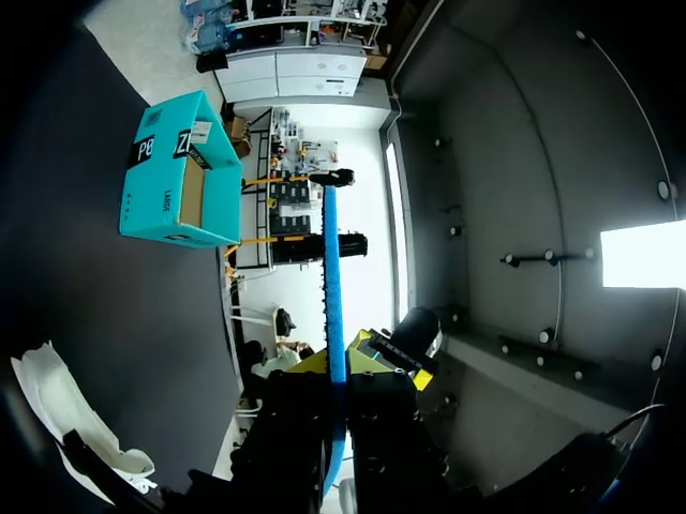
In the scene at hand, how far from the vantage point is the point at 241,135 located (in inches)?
103.09

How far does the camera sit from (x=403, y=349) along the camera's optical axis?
0.350m

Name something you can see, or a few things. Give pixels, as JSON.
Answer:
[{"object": "insole", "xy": [330, 269]}]

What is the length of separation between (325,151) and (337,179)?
1094 mm

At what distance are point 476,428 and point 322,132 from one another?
5.248m

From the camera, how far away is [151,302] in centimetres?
36.9

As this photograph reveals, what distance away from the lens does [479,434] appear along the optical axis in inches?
81.55

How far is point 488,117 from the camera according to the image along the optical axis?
6.143 ft

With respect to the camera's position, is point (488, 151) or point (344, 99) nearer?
point (488, 151)

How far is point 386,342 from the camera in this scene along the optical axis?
353 millimetres

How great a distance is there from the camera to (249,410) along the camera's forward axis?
2.506 m

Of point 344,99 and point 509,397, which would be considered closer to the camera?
point 509,397

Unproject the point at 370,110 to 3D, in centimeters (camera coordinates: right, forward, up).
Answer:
(45.7, 288.0, 233.1)

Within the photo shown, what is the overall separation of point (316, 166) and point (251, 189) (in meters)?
1.055

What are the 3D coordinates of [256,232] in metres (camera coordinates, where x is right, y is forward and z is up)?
(-1.199, 3.072, 0.430)

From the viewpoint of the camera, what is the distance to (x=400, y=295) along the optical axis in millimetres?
3188

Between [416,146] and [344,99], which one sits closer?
[344,99]

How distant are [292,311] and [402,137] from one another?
318.0 centimetres
